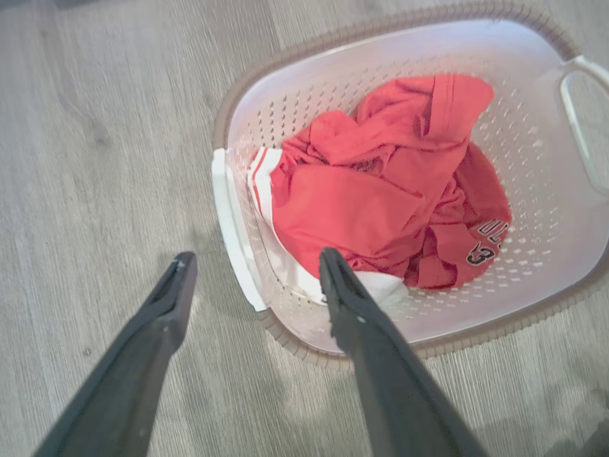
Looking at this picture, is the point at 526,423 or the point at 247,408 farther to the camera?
the point at 526,423

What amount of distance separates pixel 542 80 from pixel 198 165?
340 mm

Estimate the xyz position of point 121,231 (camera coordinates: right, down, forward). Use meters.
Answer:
(-0.218, 0.005, 0.348)

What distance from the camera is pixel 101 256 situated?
13.52 inches

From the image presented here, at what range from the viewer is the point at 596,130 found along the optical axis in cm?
43.9

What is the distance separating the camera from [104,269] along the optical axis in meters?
0.343

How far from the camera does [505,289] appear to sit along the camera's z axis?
295mm

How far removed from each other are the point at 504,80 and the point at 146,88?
1.251 ft

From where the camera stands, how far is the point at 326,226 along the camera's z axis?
31.2 centimetres

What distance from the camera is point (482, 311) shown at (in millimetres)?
276

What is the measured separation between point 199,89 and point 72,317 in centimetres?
31.4

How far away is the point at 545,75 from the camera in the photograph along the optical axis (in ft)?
0.868

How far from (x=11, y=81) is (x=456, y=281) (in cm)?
56.7

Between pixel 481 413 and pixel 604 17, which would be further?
pixel 604 17

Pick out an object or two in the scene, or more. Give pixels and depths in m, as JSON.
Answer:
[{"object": "basket", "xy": [535, 159], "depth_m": 0.302}]

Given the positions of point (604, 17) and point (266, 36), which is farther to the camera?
point (604, 17)

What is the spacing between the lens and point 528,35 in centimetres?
24.9

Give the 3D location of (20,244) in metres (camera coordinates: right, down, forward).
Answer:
(-0.343, 0.020, 0.333)
